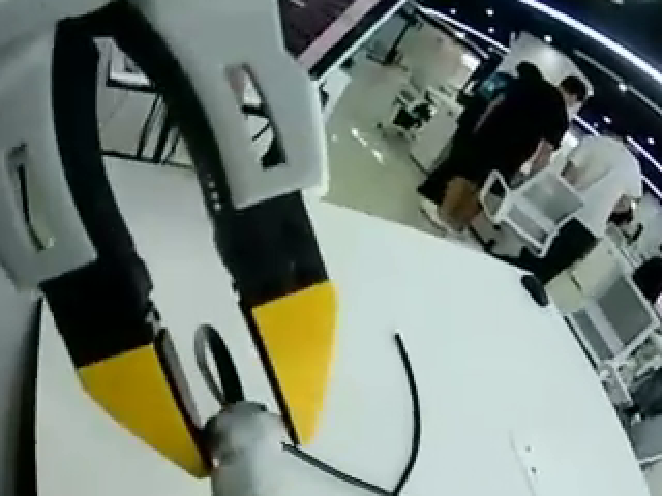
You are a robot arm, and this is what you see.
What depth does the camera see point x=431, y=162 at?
It's 4151 mm away.

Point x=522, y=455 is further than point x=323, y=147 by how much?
Roughly 421 mm.

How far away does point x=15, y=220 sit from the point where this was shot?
Roughly 77 mm from the viewpoint.

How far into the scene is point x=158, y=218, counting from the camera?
About 488 mm.

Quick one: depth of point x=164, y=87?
93 mm or so.

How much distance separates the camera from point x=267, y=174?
Depth: 95 mm.

